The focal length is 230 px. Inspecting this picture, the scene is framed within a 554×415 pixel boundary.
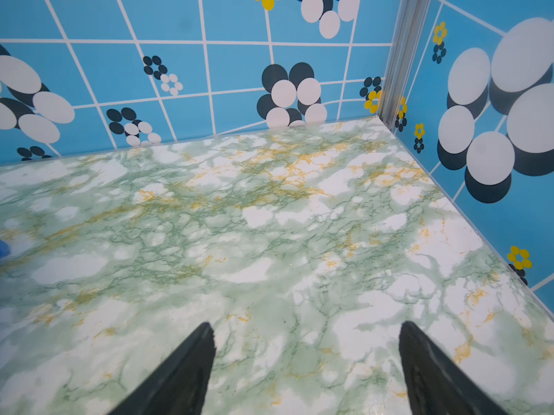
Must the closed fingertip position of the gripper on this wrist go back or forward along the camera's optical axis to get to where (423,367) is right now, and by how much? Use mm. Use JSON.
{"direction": "back", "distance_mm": 24}

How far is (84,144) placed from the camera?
0.51m

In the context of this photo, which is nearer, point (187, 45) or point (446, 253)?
point (446, 253)

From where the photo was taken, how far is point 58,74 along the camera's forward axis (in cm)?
42.6

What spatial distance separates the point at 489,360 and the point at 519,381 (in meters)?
0.03

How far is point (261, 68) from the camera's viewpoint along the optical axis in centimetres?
45.9

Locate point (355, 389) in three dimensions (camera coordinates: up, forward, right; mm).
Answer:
(-161, 218, 75)

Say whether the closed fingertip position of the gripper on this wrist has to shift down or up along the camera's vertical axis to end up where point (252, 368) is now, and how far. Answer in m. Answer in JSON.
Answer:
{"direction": "down", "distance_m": 0.101}

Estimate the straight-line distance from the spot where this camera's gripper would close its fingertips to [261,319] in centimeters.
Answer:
18.6

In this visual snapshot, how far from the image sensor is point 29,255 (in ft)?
1.13

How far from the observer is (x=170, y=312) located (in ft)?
0.92

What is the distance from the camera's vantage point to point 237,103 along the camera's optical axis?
1.628 feet

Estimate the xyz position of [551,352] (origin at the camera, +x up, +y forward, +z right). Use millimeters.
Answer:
(-142, 217, 285)

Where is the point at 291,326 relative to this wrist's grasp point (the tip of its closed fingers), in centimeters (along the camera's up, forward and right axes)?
(-7.4, 16.3, 0.8)

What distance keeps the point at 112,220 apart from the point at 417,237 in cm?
45.0

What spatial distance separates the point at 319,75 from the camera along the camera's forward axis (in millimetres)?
482

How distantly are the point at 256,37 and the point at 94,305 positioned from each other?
1.488 ft

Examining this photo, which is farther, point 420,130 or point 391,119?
point 391,119

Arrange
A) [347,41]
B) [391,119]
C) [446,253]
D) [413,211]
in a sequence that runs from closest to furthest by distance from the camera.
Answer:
[446,253], [413,211], [347,41], [391,119]

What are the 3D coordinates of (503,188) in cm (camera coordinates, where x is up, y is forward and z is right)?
(2.5, 31.0, 33.4)

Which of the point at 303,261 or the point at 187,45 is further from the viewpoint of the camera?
the point at 187,45

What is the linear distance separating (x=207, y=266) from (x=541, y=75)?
467 mm

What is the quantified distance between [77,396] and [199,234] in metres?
0.18

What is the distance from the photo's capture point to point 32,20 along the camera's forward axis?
37.6 centimetres

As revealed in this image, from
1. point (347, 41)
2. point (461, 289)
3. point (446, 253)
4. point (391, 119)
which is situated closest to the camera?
point (461, 289)

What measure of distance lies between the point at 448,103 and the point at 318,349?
0.43 m

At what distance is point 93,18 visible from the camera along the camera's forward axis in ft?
1.26
